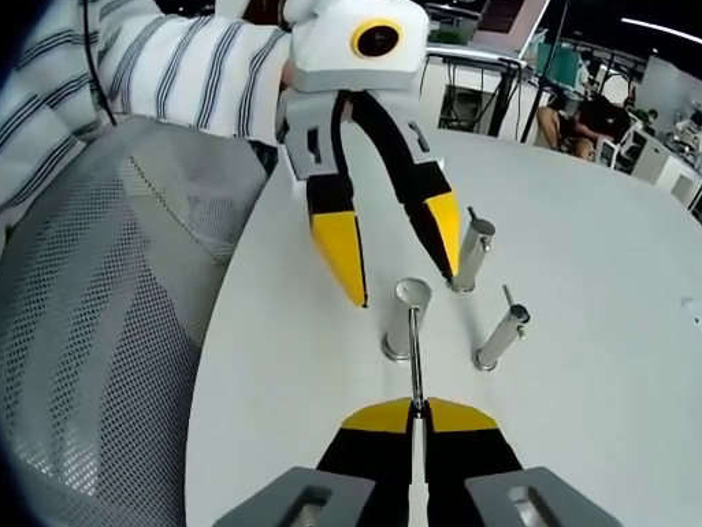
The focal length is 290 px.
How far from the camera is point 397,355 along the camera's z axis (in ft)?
0.62

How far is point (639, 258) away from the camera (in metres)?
0.26

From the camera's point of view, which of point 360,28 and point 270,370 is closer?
point 360,28

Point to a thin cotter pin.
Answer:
[413, 349]

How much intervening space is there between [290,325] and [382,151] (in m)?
0.14

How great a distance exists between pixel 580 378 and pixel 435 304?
13.9 centimetres

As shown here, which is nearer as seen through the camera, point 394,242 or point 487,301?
point 487,301

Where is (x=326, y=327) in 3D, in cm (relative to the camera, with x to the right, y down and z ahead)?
(-1.9, 4.7, 20.9)

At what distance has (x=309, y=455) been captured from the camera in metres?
0.14

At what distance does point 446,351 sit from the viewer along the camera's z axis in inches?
7.55

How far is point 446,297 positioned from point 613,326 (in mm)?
181

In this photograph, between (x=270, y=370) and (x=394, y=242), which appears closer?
(x=270, y=370)

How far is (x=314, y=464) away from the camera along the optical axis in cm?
14.0

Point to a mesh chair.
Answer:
[86,349]

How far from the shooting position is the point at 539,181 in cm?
38.5

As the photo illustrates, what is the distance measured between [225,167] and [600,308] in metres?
0.44

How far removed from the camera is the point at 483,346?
174 millimetres

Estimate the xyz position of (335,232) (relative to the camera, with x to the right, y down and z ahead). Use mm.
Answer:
(-7, -15, 139)

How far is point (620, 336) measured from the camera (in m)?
0.18
